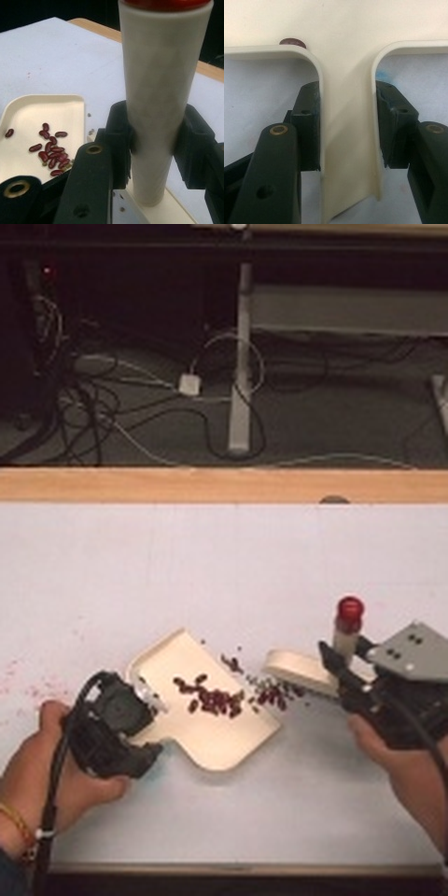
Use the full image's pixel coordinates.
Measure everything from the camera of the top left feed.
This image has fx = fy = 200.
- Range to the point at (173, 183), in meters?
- Approximately 0.233 meters.
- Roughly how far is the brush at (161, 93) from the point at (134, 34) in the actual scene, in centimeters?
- I'd say 2.2 centimeters.
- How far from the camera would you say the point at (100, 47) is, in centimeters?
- 48.4 centimeters.
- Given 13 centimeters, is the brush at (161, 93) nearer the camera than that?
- Yes
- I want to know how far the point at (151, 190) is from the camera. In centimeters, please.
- The point at (151, 190) sits about 11.6 centimeters away.
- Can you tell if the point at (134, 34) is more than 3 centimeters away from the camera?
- Yes
